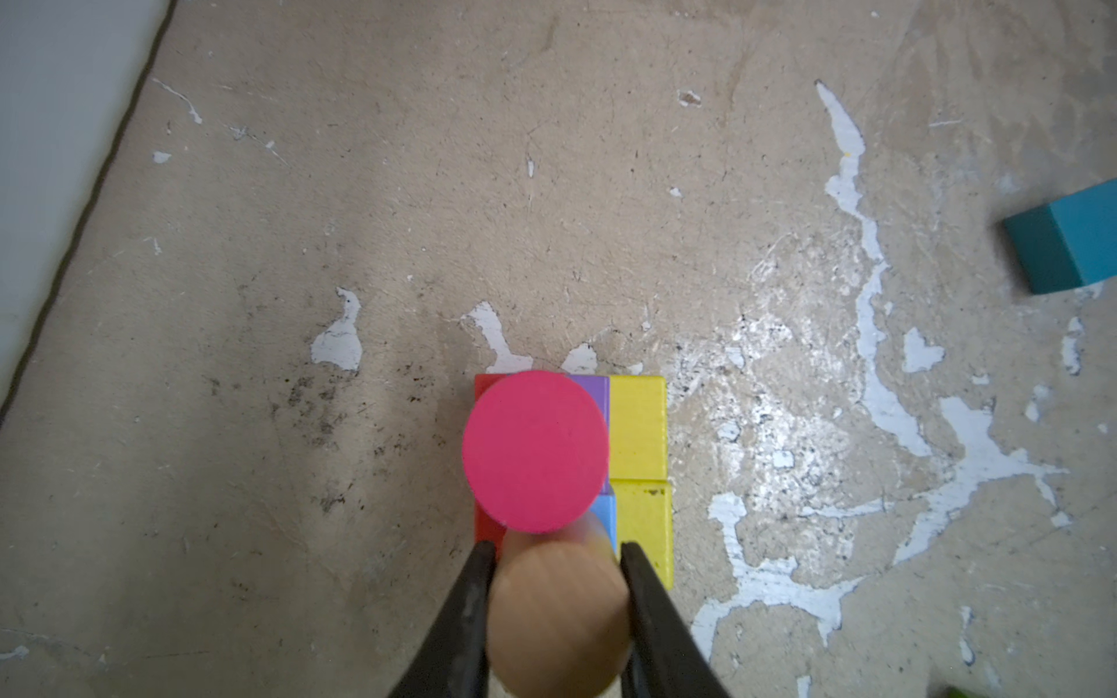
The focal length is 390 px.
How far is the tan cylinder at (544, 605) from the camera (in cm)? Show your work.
True size ≈ 2.6 cm
Opposite edges: (488, 605), (628, 605)
Apparent size = 628 − 488 = 140 px
Depth = focal length × true size ÷ apparent size = 390 × 2.6 ÷ 140 = 7.2 cm
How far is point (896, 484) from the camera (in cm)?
14.5
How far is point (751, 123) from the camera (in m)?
0.16
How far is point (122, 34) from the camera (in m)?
0.15
